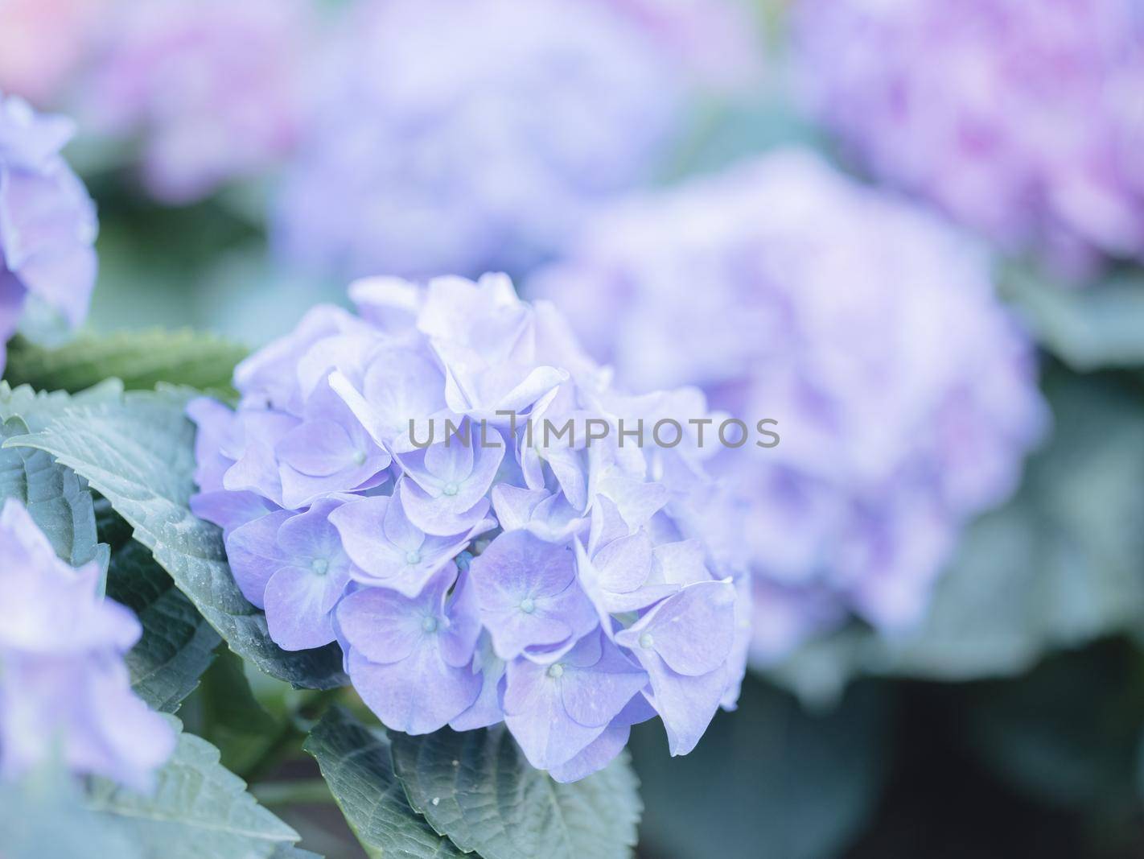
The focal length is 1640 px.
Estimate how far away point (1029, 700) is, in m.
0.75
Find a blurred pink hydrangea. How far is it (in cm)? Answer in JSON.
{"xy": [820, 371], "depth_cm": 62.0}
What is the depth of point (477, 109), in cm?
76.4
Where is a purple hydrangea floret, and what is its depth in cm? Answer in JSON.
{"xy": [479, 522], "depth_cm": 37.7}
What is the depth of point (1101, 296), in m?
0.72
